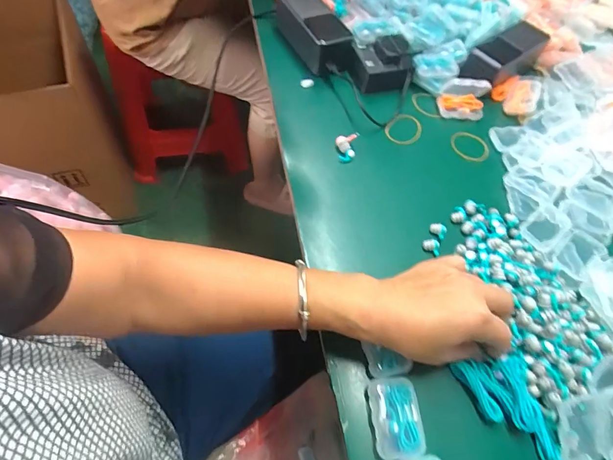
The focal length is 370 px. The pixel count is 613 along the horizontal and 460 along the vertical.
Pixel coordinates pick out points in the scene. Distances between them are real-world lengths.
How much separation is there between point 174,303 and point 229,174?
101.5 centimetres

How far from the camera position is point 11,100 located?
1.197 meters

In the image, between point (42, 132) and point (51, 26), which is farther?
point (42, 132)

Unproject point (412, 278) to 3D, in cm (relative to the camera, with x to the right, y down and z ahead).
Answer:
(8.4, 3.8, 29.4)

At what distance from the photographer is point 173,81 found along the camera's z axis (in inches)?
52.69

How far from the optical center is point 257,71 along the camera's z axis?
0.775 m

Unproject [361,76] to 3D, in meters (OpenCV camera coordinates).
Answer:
(0.071, -0.201, 0.485)

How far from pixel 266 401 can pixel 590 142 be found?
498 mm

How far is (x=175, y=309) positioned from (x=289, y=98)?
1.087 feet

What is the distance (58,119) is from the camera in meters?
1.211

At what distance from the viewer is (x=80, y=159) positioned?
1.290m

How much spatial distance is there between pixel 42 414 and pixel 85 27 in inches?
74.22

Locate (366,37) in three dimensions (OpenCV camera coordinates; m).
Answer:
(0.076, -0.243, 0.468)

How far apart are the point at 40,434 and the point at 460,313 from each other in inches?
10.89

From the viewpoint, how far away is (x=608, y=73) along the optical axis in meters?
0.499

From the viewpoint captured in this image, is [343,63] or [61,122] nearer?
[343,63]

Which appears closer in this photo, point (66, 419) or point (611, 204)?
point (66, 419)

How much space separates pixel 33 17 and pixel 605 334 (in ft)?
4.895

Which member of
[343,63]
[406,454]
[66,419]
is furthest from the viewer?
[343,63]

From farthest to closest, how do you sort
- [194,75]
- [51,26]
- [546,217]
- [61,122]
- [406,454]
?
[61,122] → [51,26] → [194,75] → [546,217] → [406,454]

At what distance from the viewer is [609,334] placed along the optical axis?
1.030 ft

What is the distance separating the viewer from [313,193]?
0.393m

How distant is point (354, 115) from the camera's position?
453 mm
